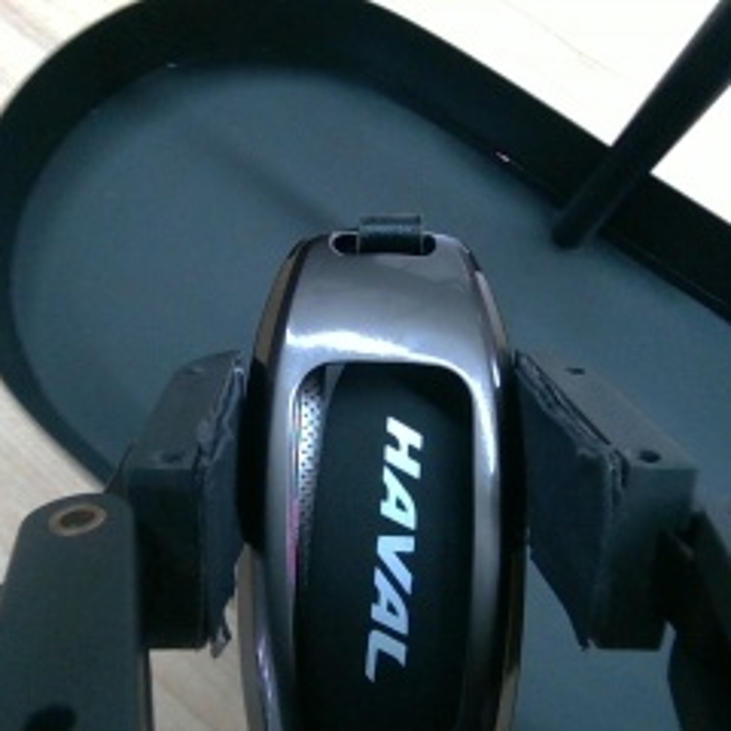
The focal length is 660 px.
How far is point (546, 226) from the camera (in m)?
0.21
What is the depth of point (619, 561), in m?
0.07
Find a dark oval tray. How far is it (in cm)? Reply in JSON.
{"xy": [138, 199], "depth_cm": 21.0}
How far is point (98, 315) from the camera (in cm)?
20.1
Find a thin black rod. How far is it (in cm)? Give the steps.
Position in the image: (665, 114)
Edge pixels: (651, 95), (689, 129)
Size in the image = sqrt((689 - 651)^2 + (129 - 95)^2) = 51 px
Actual size: about 1.1 cm
Distance = focal length * actual size / size in the image = 660 * 1.1 / 51 = 14.2 cm
